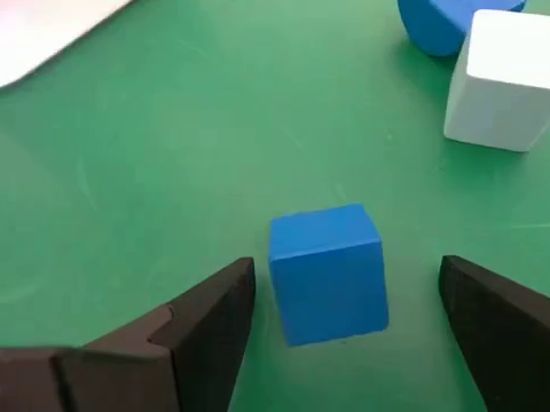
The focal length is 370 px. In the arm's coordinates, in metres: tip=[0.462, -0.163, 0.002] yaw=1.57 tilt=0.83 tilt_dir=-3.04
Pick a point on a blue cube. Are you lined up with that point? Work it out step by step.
Blue cube: pixel (328, 272)
Where the gripper would land if lowered straight down: (346, 271)
Error right in the image ~ -0.004 m
Error up in the image ~ -0.007 m
Image right, in the arm's axes = (cos(yaw), sin(yaw)) = (cos(1.57), sin(1.57)) = (0.001, 1.000)
Image up, in the arm's axes = (-sin(yaw), cos(yaw)) = (-1.000, 0.001)
Move = error right * image right + error up * image up = -0.004 * (0.001, 1.000) + (-0.007) * (-1.000, 0.001) = (0.007, -0.004) m
New position = tip + move = (0.462, -0.163) + (0.007, -0.004) = (0.469, -0.167) m
Distance to move = sqrt(0.007**2 + (-0.004)**2) = 0.008 m
Lined up (within 0.02 m)? 0.008 < 0.02, so yes
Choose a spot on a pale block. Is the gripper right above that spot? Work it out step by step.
Pale block: pixel (512, 79)
Where the gripper would land if lowered straight down: (346, 271)
Error right in the image ~ 0.048 m
Error up in the image ~ 0.044 m
Image right, in the arm's axes = (cos(yaw), sin(yaw)) = (cos(1.57), sin(1.57)) = (0.001, 1.000)
Image up, in the arm's axes = (-sin(yaw), cos(yaw)) = (-1.000, 0.001)
Move = error right * image right + error up * image up = 0.048 * (0.001, 1.000) + 0.044 * (-1.000, 0.001) = (-0.044, 0.048) m
New position = tip + move = (0.462, -0.163) + (-0.044, 0.048) = (0.418, -0.115) m
Distance to move = sqrt((-0.044)**2 + 0.048**2) = 0.065 m
Lined up (within 0.02 m)? 0.065 >= 0.02, so no
